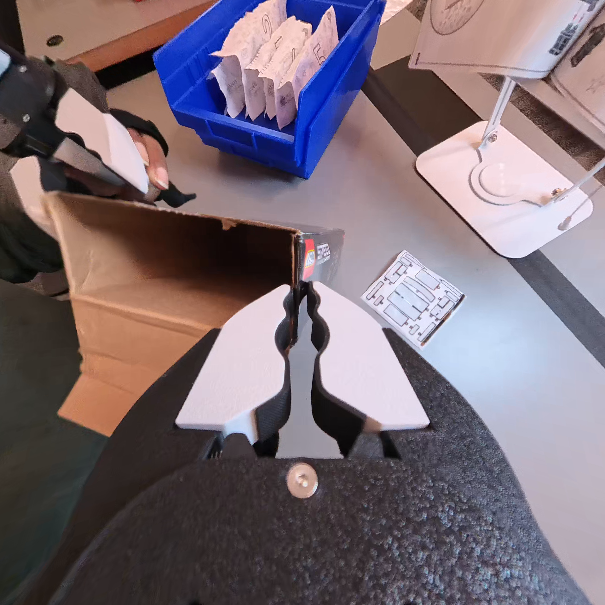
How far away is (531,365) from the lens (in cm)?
31.9

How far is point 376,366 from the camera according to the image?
7.9 centimetres

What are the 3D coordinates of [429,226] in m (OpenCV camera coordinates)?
(0.195, -0.117, 0.389)

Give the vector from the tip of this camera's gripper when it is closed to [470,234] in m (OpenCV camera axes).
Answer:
(0.251, -0.094, 0.235)

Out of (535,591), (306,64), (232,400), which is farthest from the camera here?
(306,64)

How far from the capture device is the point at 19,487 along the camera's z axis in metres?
0.213

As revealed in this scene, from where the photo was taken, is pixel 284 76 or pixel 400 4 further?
pixel 400 4

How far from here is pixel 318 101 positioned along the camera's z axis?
0.335m

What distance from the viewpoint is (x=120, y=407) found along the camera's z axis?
0.151m

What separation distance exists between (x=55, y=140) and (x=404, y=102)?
0.527m

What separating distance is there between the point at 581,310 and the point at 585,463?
184 mm

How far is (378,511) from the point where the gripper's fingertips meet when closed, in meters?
0.110

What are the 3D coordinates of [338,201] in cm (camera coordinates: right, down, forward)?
(6.0, -16.6, 41.7)

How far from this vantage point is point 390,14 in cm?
54.5

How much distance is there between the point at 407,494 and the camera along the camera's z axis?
0.047 metres

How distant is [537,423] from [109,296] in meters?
0.445

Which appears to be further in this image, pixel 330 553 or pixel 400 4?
pixel 400 4

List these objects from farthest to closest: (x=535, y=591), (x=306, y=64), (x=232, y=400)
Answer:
1. (x=306, y=64)
2. (x=232, y=400)
3. (x=535, y=591)

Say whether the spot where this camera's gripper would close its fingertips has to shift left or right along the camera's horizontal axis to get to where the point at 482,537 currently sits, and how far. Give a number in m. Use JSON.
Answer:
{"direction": "right", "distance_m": 0.030}

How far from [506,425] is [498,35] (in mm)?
403

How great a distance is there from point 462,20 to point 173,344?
1.322 feet

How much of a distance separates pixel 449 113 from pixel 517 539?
23.54 inches

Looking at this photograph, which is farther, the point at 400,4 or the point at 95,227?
the point at 400,4

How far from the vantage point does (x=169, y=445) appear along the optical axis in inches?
2.34

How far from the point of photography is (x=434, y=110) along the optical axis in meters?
0.456

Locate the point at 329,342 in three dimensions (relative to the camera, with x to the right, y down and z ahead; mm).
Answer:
(9, 14, 89)

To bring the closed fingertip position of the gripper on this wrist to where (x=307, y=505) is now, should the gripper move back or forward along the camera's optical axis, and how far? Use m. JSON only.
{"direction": "back", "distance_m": 0.098}
